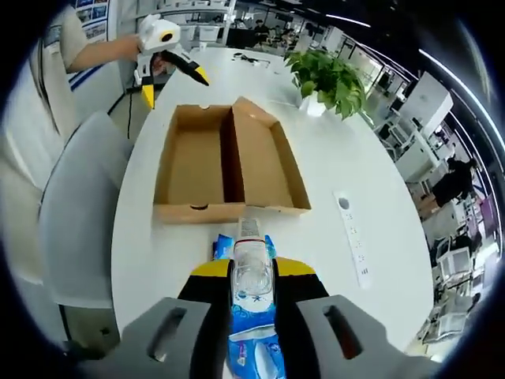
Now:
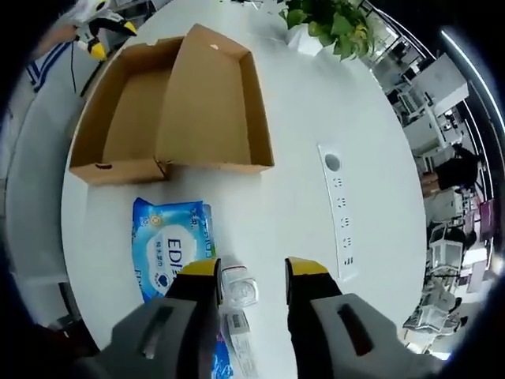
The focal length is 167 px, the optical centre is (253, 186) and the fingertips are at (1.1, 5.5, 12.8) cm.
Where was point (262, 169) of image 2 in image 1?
[304, 211]
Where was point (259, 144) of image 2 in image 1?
[298, 192]
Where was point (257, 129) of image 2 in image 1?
[294, 181]
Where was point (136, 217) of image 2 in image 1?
[220, 247]
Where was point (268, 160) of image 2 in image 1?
[307, 205]
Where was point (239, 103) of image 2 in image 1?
[277, 162]
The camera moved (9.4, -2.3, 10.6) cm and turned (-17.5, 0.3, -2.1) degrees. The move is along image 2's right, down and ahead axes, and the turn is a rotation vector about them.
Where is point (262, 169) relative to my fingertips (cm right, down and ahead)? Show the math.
Same point in image 1: (304, 211)
Lens distortion: small
With the camera's turn undone = (304, 211) rotated by (17.5, -0.3, 2.1) degrees = (303, 161)
Parallax in x = 303 - 262 = 41 px
Pixels from centre = 303 - 253 = 50 px
Depth = (focal length * move right - pixels from centre * move ahead) / parallax = (167 * 9.4 - 50 * 10.6) / 41 = (1569.8 - 530) / 41 = 1039.8 / 41 = 25.4 cm
Right of the camera = (x - centre x) * depth / focal length = (262 - 253) * 25.4 / 167 = 1.4 cm
Down from the camera = (y - centre y) * depth / focal length = (169 - 186) * 25.4 / 167 = -2.6 cm
Offset = (right, down, depth) - fingertips = (1.4, -2.6, 25.4) - (1.1, 5.5, 12.8) = (0.3, -8.1, 12.6) cm
Between the fingers? no
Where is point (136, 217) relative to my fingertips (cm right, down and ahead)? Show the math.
Same point in image 1: (220, 247)
Lens distortion: too large to triangulate
Estimated depth ~ 17.9 cm
Right of the camera ~ -15.4 cm
Down from the camera ~ 4.1 cm
Offset = (right, down, depth) - fingertips = (-15.4, 4.1, 17.9) - (1.1, 5.5, 12.8) = (-16.5, -1.4, 5.1) cm
Between the fingers? no
